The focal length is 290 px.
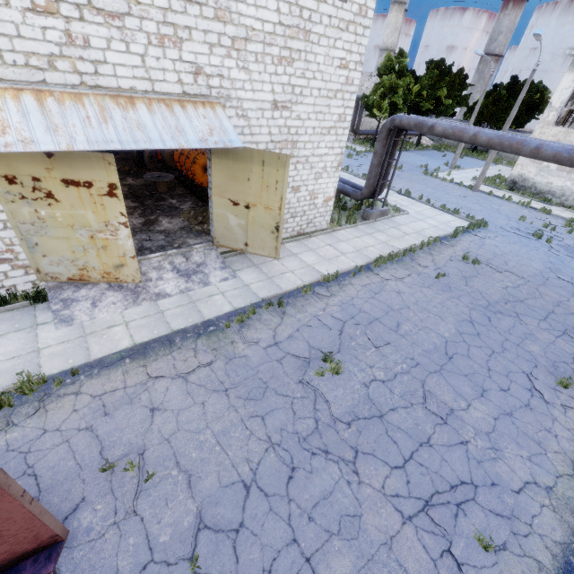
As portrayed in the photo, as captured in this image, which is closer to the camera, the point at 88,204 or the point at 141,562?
the point at 141,562

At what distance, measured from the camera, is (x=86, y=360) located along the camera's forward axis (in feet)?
23.4

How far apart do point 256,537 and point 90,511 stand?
9.22ft

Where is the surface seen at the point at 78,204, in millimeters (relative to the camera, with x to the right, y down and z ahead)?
(-5446, -2143, 7496)

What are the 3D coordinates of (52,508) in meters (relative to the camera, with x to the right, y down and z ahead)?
(-3.86, 3.64, 4.72)

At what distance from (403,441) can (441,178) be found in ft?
89.8

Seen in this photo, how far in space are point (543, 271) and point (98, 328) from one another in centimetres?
1886

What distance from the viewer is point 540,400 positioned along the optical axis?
303 inches

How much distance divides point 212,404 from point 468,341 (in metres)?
8.11

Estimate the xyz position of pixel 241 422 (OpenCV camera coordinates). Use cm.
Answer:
(-99, 298, 630)

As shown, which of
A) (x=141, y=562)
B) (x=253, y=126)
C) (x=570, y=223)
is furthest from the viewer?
(x=570, y=223)

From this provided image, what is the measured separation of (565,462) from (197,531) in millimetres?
7862

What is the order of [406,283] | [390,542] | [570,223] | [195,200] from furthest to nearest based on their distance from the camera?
[570,223], [195,200], [406,283], [390,542]

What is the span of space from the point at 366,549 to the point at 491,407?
4.84 metres

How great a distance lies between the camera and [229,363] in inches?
297

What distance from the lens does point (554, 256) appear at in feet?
51.3

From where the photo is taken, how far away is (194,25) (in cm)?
761

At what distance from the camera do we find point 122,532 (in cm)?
464

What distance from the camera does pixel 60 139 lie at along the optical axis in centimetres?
622

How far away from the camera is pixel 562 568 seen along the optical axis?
4898mm

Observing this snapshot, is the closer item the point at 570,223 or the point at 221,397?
the point at 221,397

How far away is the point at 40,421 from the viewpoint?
19.3 ft

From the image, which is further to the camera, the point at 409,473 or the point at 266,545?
the point at 409,473
